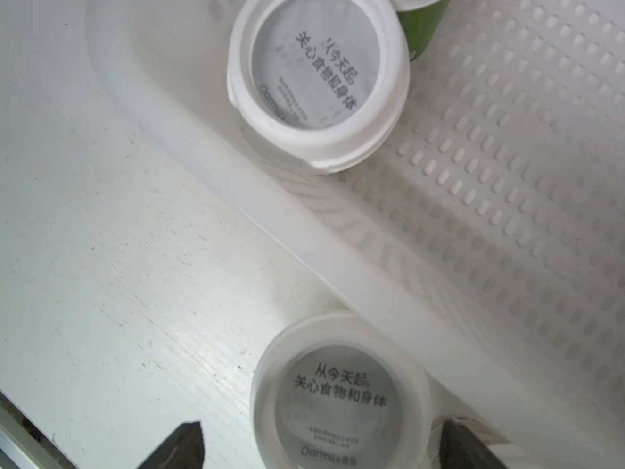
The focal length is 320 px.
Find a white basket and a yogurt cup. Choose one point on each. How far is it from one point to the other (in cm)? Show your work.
White basket: pixel (543, 237), depth ≈ 18.9 cm
Yogurt cup: pixel (317, 48), depth ≈ 12.6 cm
Offset in the image plane ≈ 15.1 cm
Depth offset = 18.9 − 12.6 = 6.3 cm
Distance = √(offset in the image plane² + depth offset²) = √(15.1² + 6.3²) = 16.4 cm
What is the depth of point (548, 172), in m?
0.191
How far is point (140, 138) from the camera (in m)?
0.215
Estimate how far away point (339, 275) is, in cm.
9.0
